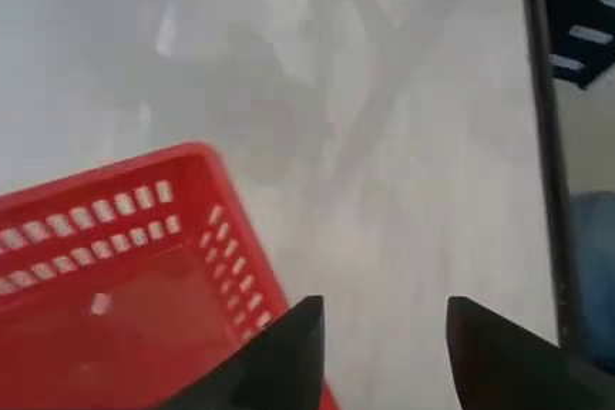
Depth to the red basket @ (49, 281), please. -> about 20.8 centimetres
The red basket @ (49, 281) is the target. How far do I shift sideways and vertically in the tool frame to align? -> left by 14.5 centimetres; down by 3.5 centimetres
